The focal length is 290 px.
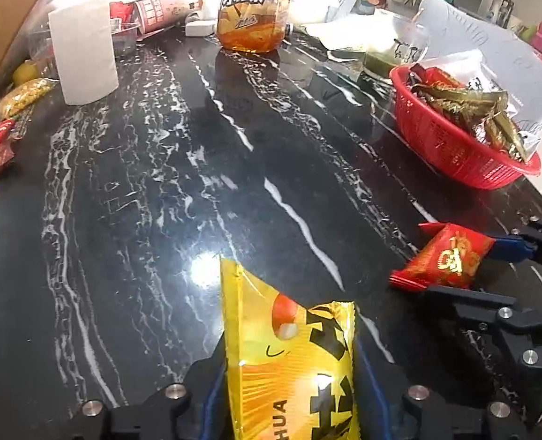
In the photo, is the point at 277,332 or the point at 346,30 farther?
the point at 346,30

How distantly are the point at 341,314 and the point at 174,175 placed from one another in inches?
5.60

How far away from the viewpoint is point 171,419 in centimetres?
5.9

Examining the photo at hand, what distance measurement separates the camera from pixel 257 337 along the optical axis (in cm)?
8.7

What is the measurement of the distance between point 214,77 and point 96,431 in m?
0.34

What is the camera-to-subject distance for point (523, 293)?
15.3cm

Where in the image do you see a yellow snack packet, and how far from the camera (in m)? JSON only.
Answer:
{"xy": [291, 368], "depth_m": 0.084}

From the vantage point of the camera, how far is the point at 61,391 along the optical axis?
9.3 cm

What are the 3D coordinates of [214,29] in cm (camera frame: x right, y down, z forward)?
(-11.2, -36.7, 45.5)

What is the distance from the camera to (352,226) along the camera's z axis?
0.17m

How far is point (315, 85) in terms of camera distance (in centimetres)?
31.6

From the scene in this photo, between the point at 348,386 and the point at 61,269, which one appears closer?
the point at 348,386

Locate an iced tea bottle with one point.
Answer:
[253, 3]

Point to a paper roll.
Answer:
[82, 54]

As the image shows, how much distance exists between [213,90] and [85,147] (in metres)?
0.14

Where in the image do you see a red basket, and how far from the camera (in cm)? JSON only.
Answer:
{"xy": [450, 152], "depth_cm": 20.0}

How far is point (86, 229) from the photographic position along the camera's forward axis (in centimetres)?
15.4

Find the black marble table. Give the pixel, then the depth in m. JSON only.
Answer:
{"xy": [146, 209], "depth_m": 0.168}

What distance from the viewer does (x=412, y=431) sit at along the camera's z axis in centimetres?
5.2

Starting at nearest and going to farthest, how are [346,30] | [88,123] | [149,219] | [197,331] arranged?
[197,331]
[149,219]
[88,123]
[346,30]

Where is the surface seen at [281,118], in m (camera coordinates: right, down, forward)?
(0.008, -0.093, 0.251)

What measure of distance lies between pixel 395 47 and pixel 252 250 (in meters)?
0.35
